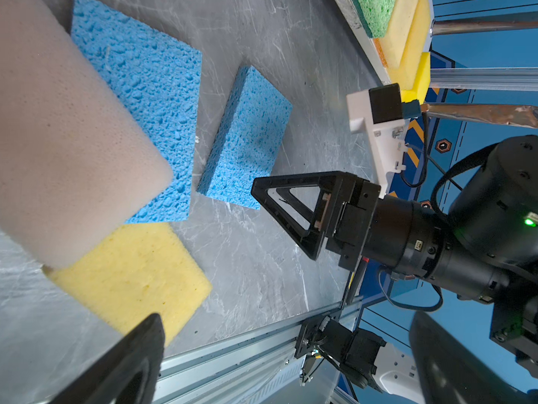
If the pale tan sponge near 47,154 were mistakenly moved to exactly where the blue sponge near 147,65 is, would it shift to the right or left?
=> right
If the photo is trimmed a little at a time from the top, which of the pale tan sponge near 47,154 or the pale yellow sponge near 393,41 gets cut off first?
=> the pale yellow sponge
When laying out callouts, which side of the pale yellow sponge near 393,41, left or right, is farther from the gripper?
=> right
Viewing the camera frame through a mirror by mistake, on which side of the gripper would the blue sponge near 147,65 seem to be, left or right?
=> right
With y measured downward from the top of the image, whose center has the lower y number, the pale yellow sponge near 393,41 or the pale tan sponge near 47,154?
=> the pale yellow sponge
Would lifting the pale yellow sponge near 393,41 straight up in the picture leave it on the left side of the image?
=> no
